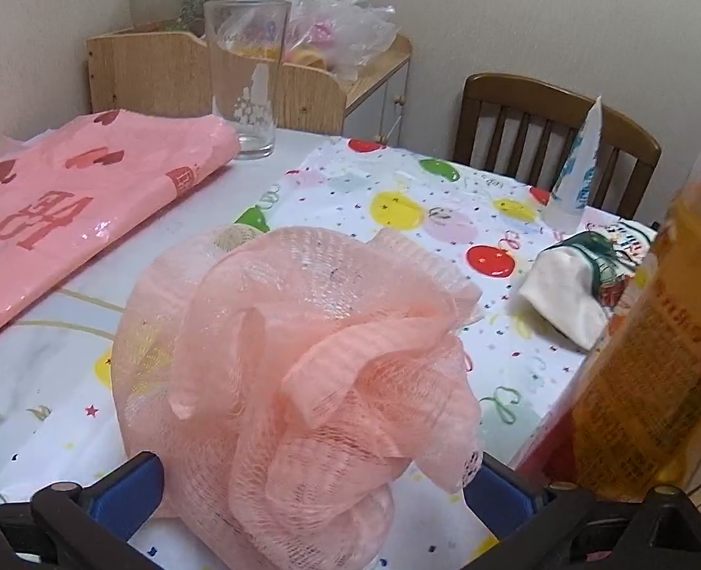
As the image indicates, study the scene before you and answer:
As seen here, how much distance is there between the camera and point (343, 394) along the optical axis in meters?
0.09

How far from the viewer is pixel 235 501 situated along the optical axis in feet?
0.30

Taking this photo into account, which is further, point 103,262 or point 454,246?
point 454,246

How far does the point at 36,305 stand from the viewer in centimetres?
22.5

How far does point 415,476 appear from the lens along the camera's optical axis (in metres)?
0.18

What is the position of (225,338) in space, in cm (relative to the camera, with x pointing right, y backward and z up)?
(-2.5, -9.3, -1.1)

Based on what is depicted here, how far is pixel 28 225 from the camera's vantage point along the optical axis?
0.27m

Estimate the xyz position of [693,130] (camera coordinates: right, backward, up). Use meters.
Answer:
(0.772, -0.832, 0.372)

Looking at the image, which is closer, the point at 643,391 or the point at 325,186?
the point at 643,391

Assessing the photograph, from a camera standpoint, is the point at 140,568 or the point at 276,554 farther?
the point at 276,554

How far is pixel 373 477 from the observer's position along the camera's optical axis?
91mm

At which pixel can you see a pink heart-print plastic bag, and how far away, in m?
(19, 223), 0.270 m

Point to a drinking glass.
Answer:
(246, 77)

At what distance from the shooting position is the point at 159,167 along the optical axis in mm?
322

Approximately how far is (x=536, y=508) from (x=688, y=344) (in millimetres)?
48

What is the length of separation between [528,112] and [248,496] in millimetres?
1003

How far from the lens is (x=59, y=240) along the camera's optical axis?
25.0cm

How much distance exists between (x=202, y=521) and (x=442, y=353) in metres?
0.07

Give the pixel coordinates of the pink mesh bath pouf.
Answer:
(300, 402)

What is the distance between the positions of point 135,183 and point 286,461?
277mm
